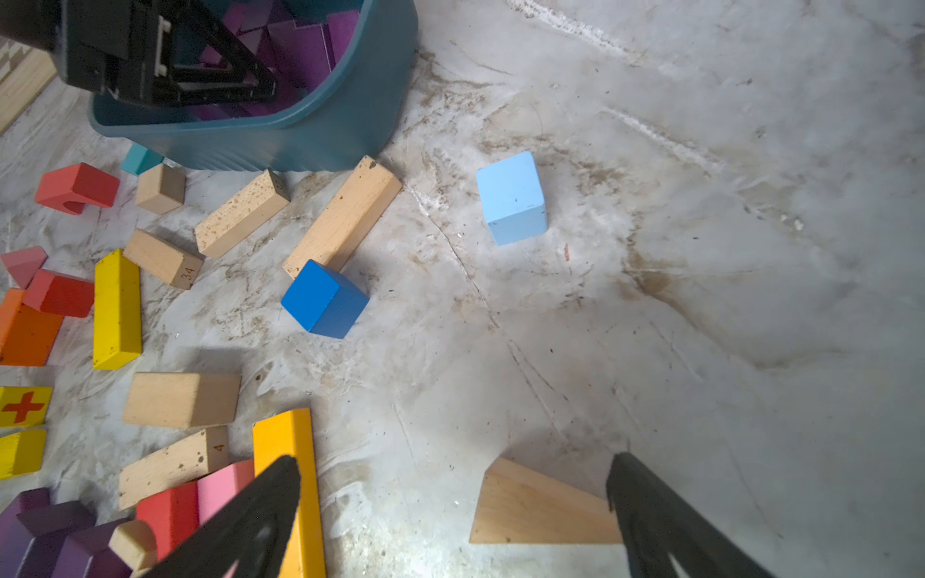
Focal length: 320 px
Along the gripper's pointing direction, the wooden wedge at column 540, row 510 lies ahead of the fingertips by 1.2 cm.
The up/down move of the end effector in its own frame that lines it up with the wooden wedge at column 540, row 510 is 3.7 cm down.
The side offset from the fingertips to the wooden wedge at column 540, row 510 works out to 3.1 cm to the right.
